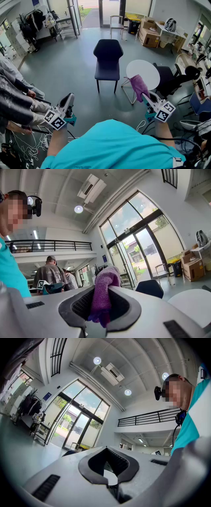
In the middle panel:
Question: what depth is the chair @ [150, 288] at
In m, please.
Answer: 0.74 m.

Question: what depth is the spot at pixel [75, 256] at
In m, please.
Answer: 3.42 m.

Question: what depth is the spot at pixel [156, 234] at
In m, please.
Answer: 2.25 m.

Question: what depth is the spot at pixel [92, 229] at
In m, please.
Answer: 4.86 m.

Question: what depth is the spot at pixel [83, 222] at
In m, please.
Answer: 5.05 m.

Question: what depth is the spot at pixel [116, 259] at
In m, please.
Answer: 3.72 m.

